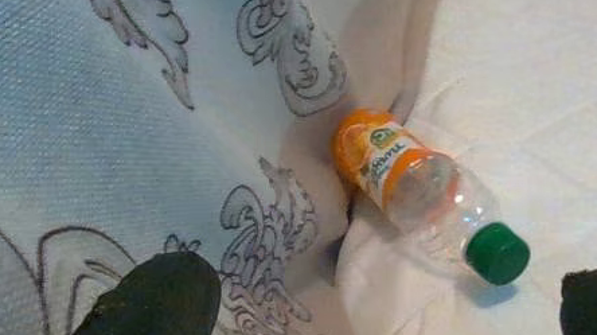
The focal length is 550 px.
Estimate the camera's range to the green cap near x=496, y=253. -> 0.286 m.
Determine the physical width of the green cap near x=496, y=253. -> 0.032 m.
